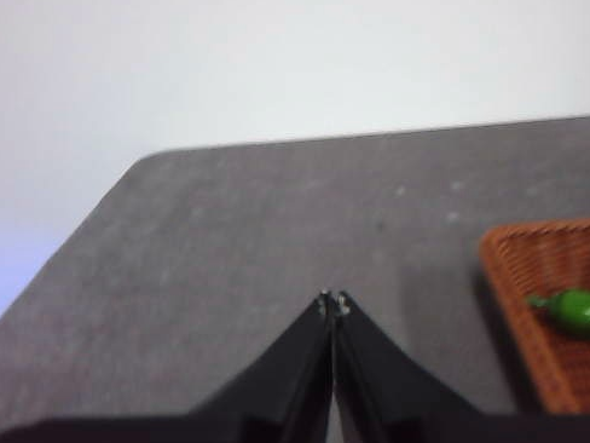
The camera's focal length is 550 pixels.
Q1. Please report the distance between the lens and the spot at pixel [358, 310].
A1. Approximately 11.7 cm.

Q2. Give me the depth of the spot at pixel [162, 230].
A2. Approximately 60.6 cm.

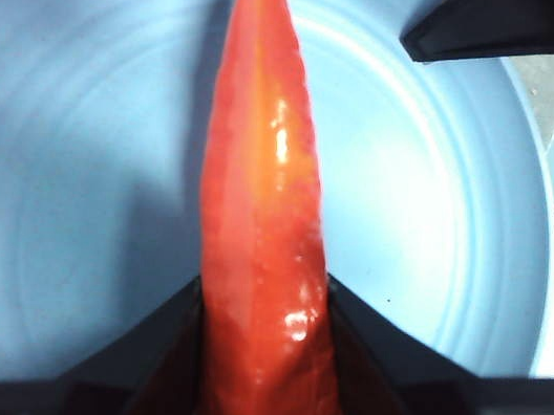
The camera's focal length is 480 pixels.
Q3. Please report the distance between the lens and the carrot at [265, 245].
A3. Approximately 10.5 cm.

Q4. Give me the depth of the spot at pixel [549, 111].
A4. Approximately 28.4 cm.

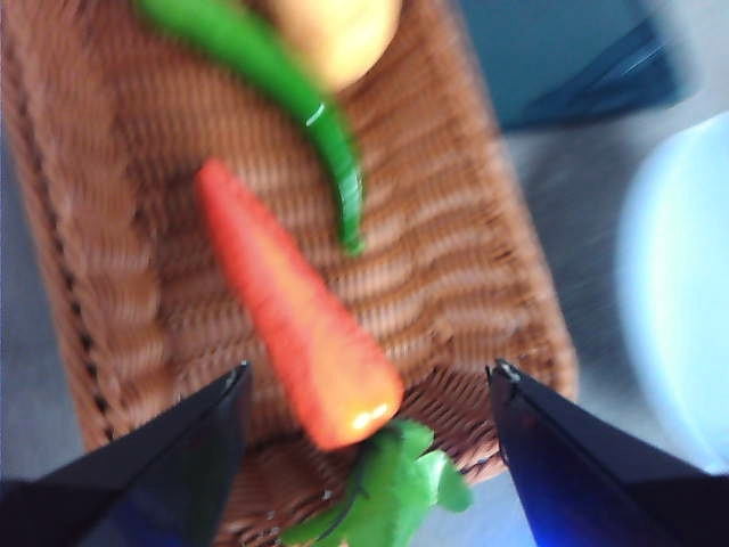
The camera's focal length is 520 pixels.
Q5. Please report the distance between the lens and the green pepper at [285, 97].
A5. Approximately 24.6 cm.

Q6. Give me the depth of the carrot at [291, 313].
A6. Approximately 20.2 cm.

